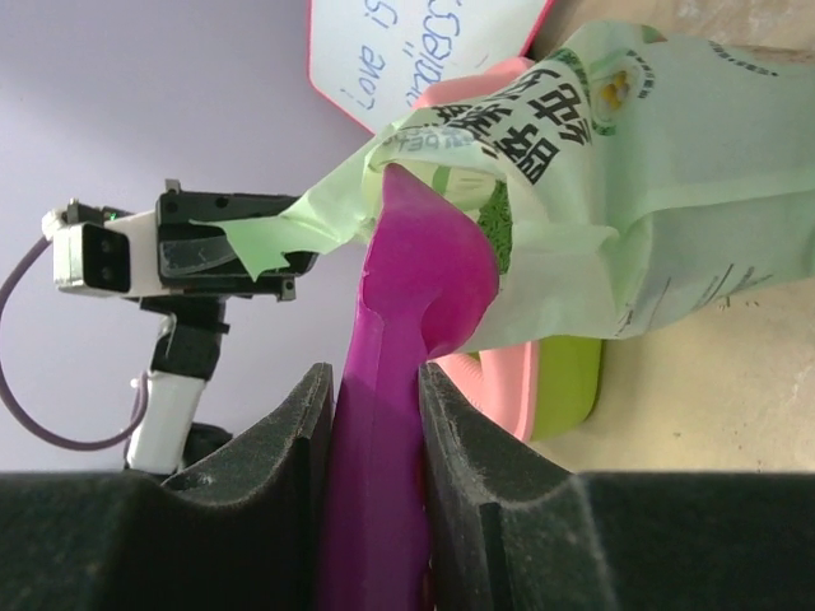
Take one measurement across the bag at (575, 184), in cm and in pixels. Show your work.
True size: about 13.6 cm
Edge pixels: (535, 65), (628, 337)
Apparent size = sqrt((628 - 535)^2 + (337 - 65)^2) = 287 px
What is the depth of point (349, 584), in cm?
9.5
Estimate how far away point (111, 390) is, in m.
0.96
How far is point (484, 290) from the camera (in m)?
0.19
